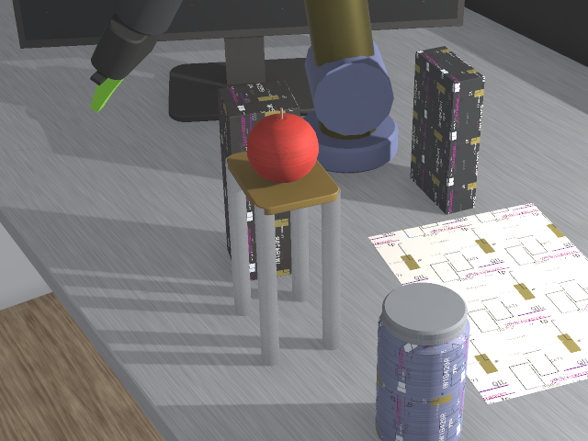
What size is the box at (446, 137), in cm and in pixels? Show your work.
Physical span ≈ 18.7 cm
Endpoints: (443, 212), (450, 51)
Span in the image = √((450 − 443)² + (212 − 51)²) = 161 px
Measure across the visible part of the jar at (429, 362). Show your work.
Physical span ≈ 7.5 cm
Endpoints: (377, 361), (466, 363)
Span in the image = √((466 − 377)² + (363 − 361)²) = 89 px
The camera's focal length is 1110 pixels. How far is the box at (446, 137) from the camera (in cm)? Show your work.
Depth = focal length × physical span / span in the image = 1110 × 18.7 / 161 = 128.9 cm
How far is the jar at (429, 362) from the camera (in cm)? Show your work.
Depth = focal length × physical span / span in the image = 1110 × 7.5 / 89 = 93.5 cm
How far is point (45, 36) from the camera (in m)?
1.512
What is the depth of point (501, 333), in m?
1.118
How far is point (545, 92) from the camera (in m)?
1.565
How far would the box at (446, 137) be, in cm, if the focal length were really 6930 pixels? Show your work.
Depth = focal length × physical span / span in the image = 6930 × 18.7 / 161 = 804.9 cm
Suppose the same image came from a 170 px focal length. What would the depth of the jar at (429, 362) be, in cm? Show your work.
Depth = focal length × physical span / span in the image = 170 × 7.5 / 89 = 14.3 cm
